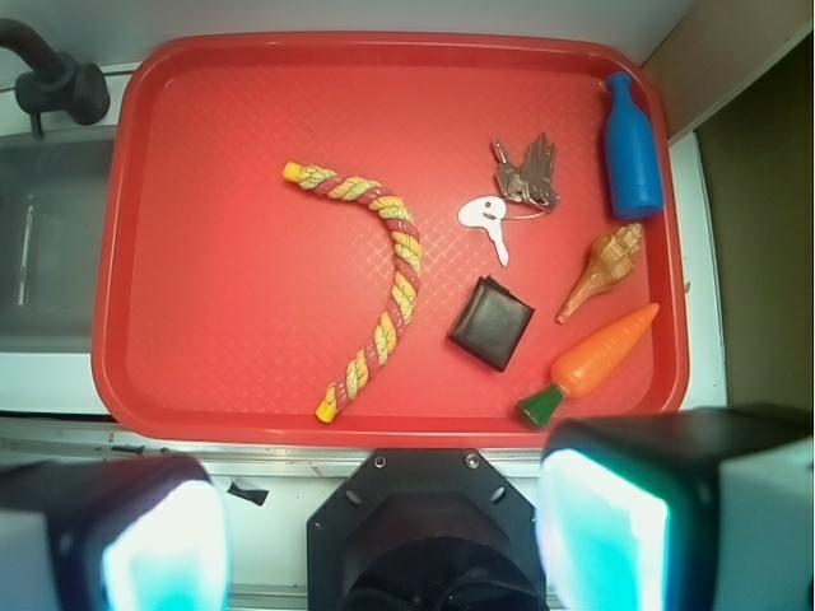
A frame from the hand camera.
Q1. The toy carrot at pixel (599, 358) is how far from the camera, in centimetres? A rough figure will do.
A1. about 28 centimetres

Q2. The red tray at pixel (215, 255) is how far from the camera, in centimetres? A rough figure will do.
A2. about 30 centimetres

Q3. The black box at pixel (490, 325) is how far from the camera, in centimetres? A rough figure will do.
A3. about 27 centimetres

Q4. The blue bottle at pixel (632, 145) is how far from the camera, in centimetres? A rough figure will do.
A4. about 29 centimetres

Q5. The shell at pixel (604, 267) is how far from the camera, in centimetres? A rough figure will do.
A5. about 28 centimetres

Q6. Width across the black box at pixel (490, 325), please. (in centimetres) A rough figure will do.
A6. about 4 centimetres

